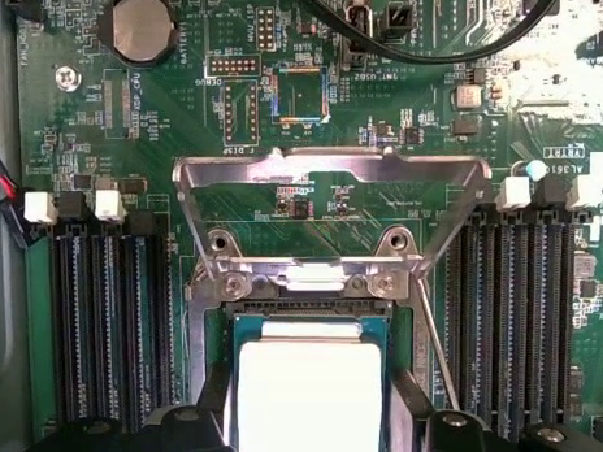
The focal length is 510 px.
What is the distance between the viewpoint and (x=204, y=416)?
0.106 m

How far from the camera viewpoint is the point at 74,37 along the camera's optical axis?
0.518 ft

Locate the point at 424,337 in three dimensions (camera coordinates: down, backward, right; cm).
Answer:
(3.5, -16.3, 3.8)

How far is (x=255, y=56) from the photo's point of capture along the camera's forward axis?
160mm

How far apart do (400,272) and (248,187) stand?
5.4 cm

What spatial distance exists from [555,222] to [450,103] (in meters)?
0.048

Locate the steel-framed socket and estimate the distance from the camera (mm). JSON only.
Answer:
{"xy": [308, 276], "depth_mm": 155}

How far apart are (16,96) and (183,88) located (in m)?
0.054

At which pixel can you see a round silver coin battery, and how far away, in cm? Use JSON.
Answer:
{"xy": [141, 29], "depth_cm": 15.4}

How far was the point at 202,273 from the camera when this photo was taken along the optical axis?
0.518 ft

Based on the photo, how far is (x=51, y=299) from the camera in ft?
0.515

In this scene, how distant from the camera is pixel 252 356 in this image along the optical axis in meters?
0.145

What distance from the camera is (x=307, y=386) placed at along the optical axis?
0.143 m

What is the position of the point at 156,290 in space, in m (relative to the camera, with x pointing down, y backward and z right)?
(0.021, -0.160, -0.046)

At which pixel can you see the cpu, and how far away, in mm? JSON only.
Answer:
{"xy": [311, 411], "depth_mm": 143}

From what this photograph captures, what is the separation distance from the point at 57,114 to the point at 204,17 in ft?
0.183

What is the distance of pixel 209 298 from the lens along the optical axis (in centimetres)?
15.8
